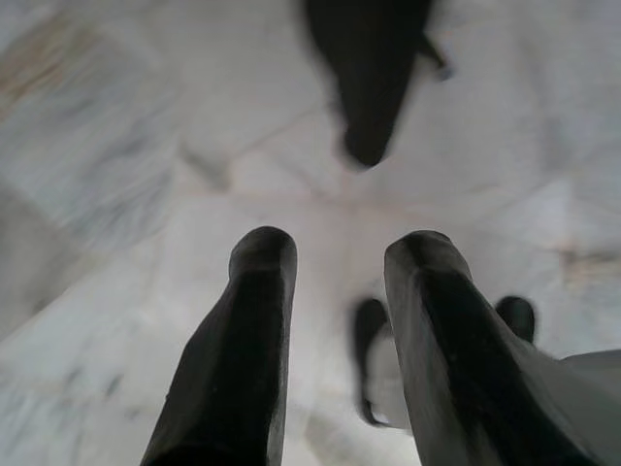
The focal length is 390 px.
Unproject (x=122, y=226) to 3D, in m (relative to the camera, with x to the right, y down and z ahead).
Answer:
(-0.319, -0.013, 0.655)

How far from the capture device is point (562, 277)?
620 millimetres

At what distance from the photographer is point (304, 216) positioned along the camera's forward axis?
2.105ft

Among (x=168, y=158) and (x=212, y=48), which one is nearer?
(x=168, y=158)

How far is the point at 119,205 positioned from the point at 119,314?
0.595ft

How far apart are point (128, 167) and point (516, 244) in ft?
2.172

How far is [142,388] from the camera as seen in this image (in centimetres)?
63.3

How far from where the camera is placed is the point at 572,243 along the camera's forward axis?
621 mm

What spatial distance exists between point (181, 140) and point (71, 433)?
1.707ft

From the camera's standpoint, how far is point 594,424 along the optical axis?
119 mm

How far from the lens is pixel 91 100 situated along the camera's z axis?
781mm

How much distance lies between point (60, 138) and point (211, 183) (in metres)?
0.340

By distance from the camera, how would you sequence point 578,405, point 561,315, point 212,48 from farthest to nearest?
point 212,48, point 561,315, point 578,405

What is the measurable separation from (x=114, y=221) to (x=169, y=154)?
0.146 metres

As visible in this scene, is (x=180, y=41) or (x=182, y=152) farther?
(x=180, y=41)

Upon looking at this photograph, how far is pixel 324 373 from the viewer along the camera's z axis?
2.058ft

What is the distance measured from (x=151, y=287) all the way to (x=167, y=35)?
1.805 ft

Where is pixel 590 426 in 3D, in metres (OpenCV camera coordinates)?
(0.082, 0.057, 0.117)

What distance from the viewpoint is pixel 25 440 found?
2.093 feet

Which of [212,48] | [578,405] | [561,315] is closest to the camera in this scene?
[578,405]

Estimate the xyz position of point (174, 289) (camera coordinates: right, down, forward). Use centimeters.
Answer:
(-22.8, 9.1, 64.1)

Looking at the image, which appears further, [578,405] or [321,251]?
[321,251]

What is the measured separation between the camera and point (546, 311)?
620 mm
